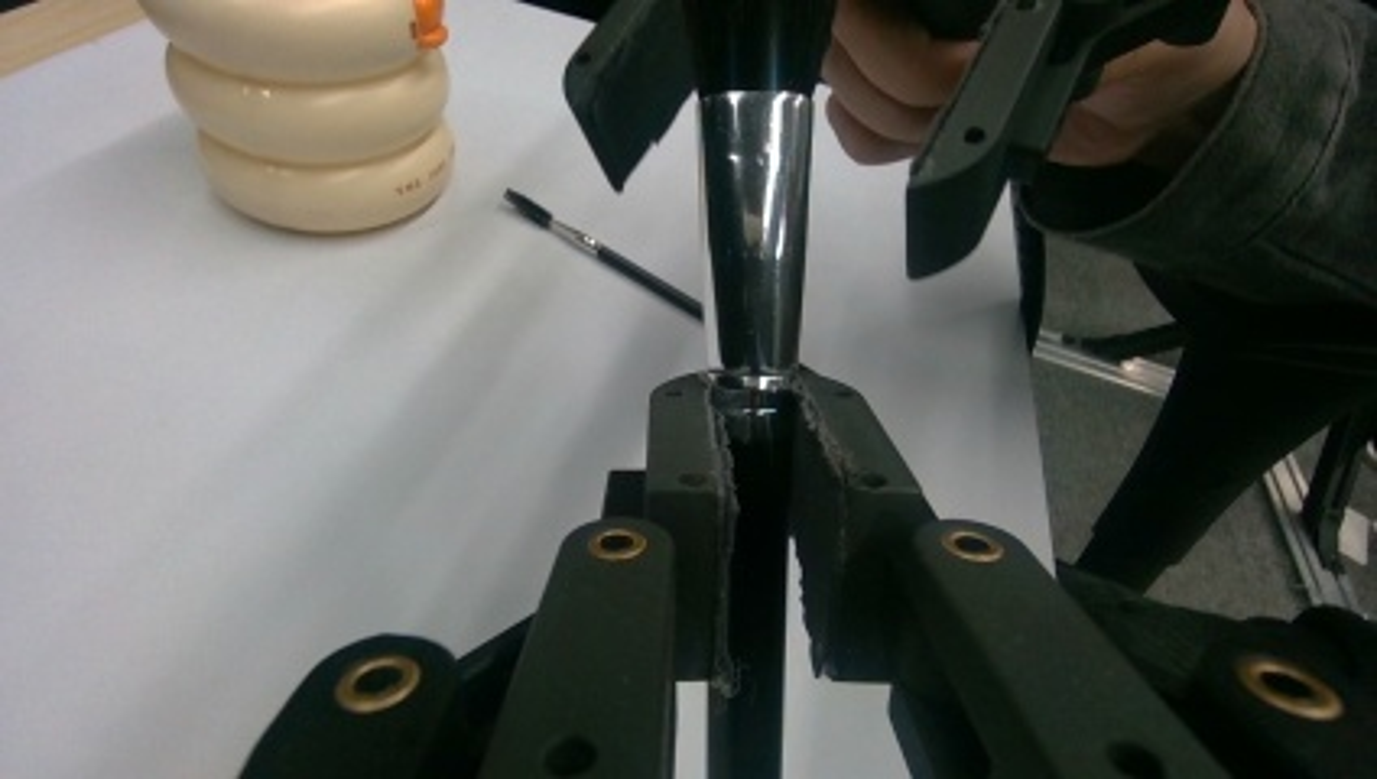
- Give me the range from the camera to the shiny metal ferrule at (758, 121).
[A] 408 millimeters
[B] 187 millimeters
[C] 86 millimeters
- [C] 86 millimeters
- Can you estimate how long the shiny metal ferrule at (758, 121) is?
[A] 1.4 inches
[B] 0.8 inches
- [A] 1.4 inches
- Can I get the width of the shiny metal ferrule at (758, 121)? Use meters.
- 0.012 meters
